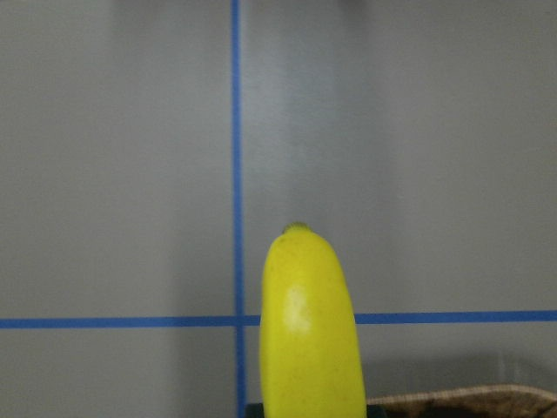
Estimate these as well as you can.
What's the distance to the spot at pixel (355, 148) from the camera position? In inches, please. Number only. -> 17.7
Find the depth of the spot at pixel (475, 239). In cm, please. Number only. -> 41.4
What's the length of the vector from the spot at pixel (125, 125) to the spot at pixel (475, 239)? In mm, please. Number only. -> 414
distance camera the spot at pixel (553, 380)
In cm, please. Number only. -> 37.5
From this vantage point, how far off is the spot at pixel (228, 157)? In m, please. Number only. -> 0.461
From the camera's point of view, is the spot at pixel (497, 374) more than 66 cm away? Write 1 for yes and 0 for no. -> 0
